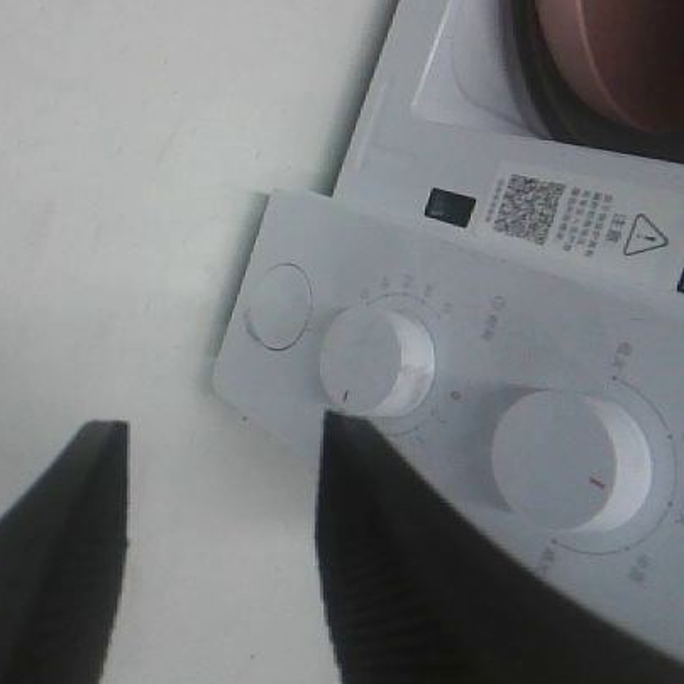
**Sideways, where's the round button at (x=376, y=349) compared to the fingertips? (Unit: inches) Leave out the unit. Count right as positive.**
2.2

**What is the projected distance from the fingertips to the round button at (x=376, y=349) along the approach direction? (Unit: inches) Leave out the unit.**
6.1

